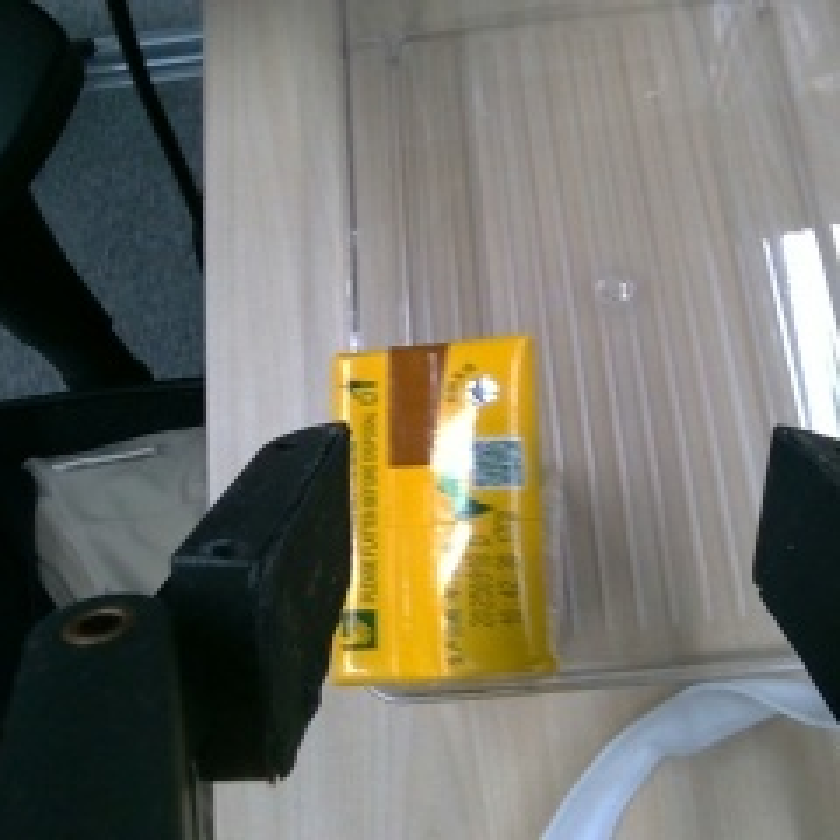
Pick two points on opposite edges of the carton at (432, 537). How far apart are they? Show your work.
Real size ≈ 6.2 cm
Edges: (418, 346), (443, 684)
Apparent size = √((443 − 418)² + (684 − 346)²) = 339 px
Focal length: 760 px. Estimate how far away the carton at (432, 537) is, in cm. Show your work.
Distance = focal length × real size / apparent size = 760 × 6.2 / 339 = 13.9 cm
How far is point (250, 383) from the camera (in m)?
0.275
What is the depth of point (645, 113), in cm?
29.6
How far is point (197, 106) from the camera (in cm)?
106.4
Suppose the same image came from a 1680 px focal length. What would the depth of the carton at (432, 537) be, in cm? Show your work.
Distance = focal length × real size / apparent size = 1680 × 6.2 / 339 = 30.7 cm
